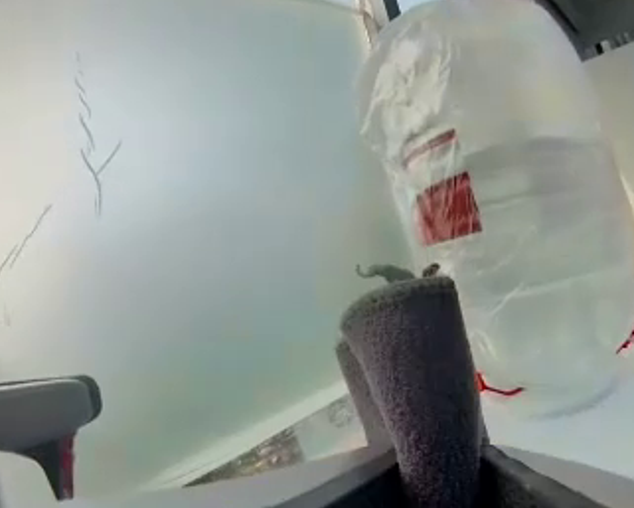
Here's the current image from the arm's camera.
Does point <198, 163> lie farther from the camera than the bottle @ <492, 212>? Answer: Yes
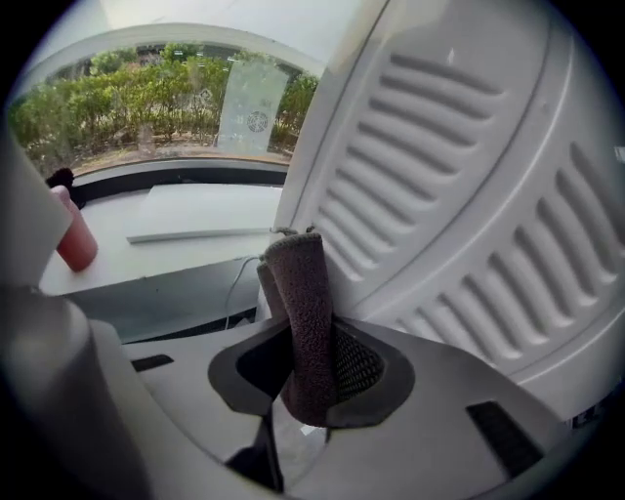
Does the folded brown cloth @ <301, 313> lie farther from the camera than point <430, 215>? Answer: Yes
